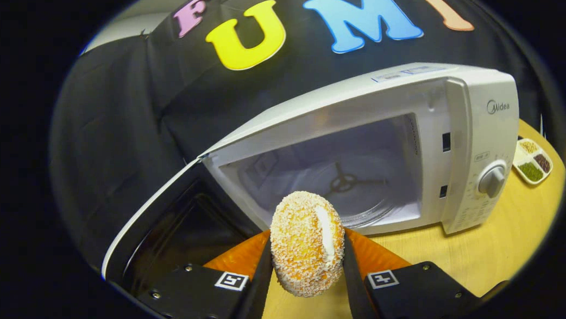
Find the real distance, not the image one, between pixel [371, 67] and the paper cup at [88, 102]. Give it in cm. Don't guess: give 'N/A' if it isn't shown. N/A
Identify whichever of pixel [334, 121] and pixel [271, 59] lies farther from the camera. pixel [271, 59]
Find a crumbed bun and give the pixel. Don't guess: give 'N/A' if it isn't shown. [307, 250]
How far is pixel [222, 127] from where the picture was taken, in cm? 70.4 centimetres
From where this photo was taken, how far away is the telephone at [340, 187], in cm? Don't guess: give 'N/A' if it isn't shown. N/A
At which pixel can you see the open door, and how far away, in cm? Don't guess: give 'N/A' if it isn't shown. [175, 220], 15.9 centimetres
